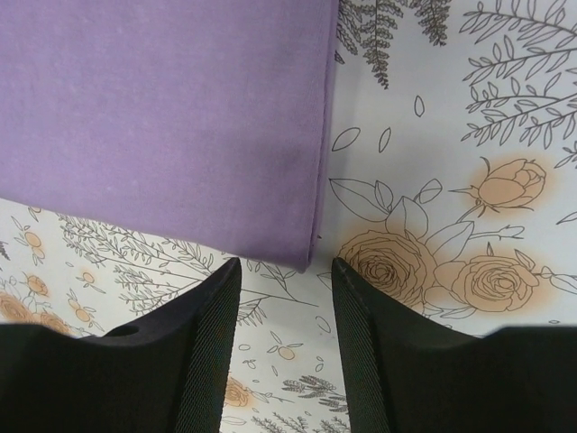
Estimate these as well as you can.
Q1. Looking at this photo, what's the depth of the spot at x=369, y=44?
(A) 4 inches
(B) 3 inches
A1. A

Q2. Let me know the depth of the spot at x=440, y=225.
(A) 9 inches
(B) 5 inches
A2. B

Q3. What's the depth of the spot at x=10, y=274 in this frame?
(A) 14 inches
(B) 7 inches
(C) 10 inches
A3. C

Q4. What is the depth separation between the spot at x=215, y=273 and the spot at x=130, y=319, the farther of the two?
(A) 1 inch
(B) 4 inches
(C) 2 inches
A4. B

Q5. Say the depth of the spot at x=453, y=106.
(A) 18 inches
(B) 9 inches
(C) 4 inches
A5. C

